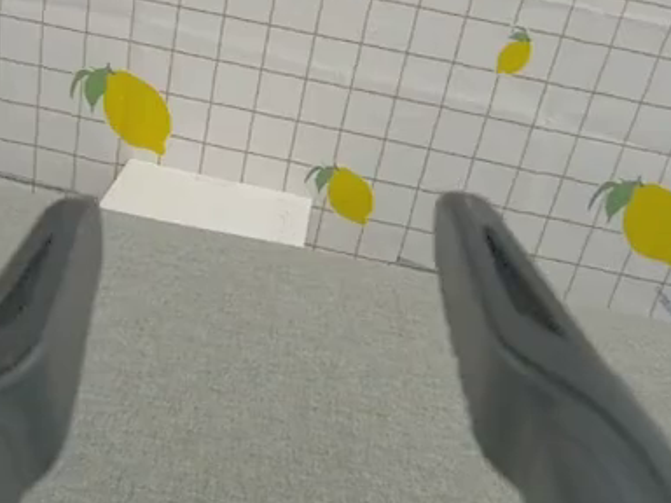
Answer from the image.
Prompt: What depth does the camera see the surface at [103, 48] at?
Response: 911 mm

Prompt: Roughly how far is the surface at [311, 201] from the surface at [479, 318] in the actual scene?
Response: 907 mm

Prompt: The surface at [259, 163] closer than the surface at [650, 360]? Return a boolean.
Response: false

Prompt: For this photo, is the surface at [479, 318] or the surface at [311, 201] closer to the camera?
Response: the surface at [479, 318]

Prompt: What's the range from the camera to the surface at [247, 275]?
Response: 429 mm

Prompt: The surface at [189, 4] is how far from the camera?
Response: 881 mm

Prompt: Estimate how far the surface at [650, 360] lies from the surface at [103, 48] in the physical scene.
Response: 684 mm

